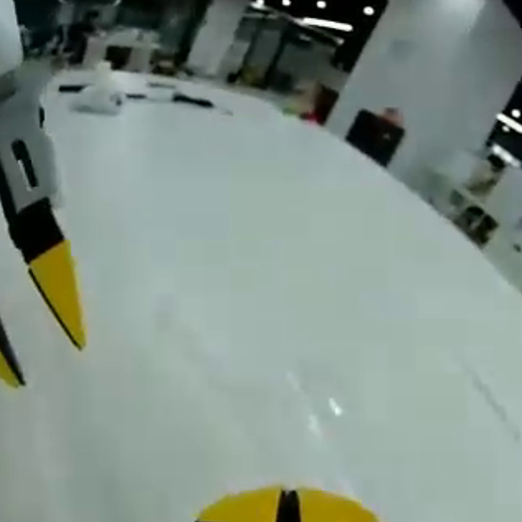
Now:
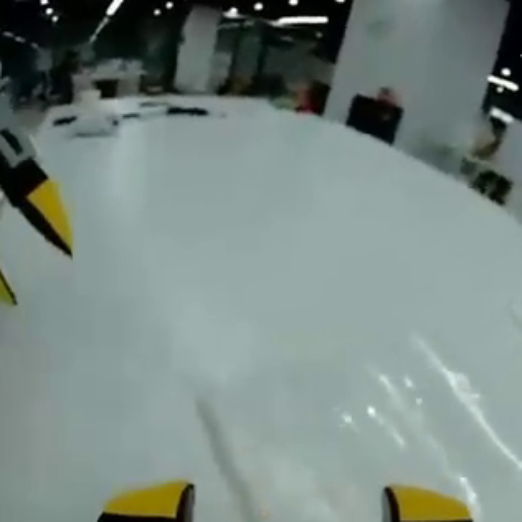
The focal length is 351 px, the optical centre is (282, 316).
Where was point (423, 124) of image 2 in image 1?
[422, 150]
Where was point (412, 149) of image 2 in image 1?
[405, 174]
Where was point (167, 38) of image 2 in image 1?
[189, 16]
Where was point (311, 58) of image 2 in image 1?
[326, 63]
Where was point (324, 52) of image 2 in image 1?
[341, 59]
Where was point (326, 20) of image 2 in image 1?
[350, 29]
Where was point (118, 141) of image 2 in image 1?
[122, 122]
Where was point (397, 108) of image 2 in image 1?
[399, 129]
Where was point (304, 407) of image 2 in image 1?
[260, 434]
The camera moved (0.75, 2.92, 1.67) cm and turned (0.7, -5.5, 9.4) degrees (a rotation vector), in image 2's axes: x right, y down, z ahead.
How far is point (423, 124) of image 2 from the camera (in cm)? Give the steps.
Same point in image 1: (422, 150)
Lens distortion: too large to triangulate
Estimated depth ≈ 220.6 cm
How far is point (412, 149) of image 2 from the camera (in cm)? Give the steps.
Same point in image 1: (405, 174)
Lens distortion: too large to triangulate
Estimated depth ≈ 231.5 cm
